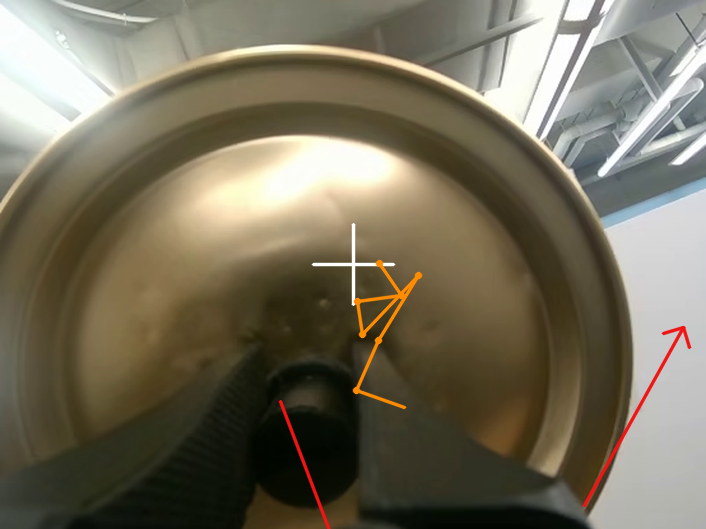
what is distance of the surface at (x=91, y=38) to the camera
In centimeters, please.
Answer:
184 cm
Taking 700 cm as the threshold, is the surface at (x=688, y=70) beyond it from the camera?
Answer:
No
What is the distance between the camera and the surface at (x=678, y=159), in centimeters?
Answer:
483 cm
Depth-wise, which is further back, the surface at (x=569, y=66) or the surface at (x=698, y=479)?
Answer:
The surface at (x=569, y=66)
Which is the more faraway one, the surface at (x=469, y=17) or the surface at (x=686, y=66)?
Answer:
The surface at (x=686, y=66)
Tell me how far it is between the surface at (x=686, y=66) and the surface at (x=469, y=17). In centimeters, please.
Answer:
214 cm
